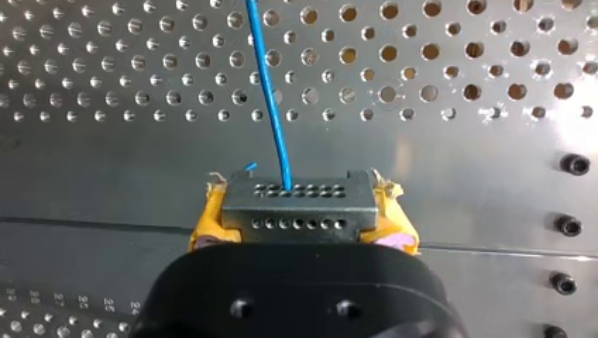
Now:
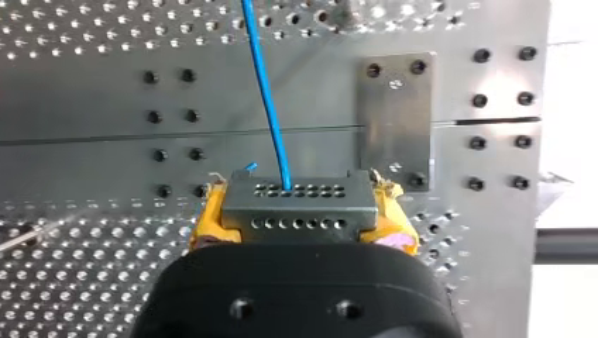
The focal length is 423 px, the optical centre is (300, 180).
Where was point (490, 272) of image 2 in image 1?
out of view
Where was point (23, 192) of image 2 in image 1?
hidden
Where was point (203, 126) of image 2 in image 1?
out of view
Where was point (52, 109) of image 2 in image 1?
hidden
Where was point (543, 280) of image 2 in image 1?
out of view
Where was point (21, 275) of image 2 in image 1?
out of view
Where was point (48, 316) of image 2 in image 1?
out of view
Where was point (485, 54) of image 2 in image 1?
out of view
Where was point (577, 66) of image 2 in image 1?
out of view
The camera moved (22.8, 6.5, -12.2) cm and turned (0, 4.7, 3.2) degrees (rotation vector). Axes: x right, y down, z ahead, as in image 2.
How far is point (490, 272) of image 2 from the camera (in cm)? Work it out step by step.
Match in image 1: out of view, so can't triangulate
Depth ≈ 32.8 cm
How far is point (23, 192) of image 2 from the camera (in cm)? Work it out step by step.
Match in image 1: hidden, so can't triangulate
Depth ≈ 36.9 cm
